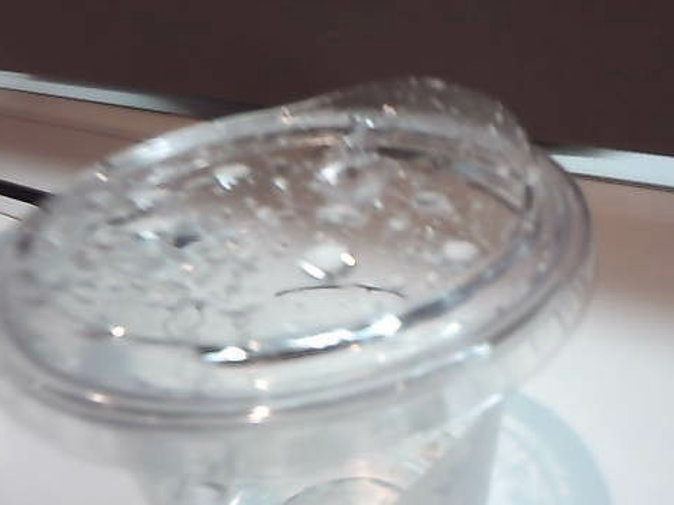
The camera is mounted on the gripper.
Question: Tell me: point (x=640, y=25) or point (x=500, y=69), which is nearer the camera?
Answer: Point (x=640, y=25).

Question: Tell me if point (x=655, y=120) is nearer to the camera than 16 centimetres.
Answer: No.

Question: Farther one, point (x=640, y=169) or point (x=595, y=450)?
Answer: Point (x=640, y=169).

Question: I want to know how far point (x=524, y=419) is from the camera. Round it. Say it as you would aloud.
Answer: Twenty-one centimetres.

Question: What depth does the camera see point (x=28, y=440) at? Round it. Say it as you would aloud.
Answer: Twenty-two centimetres.

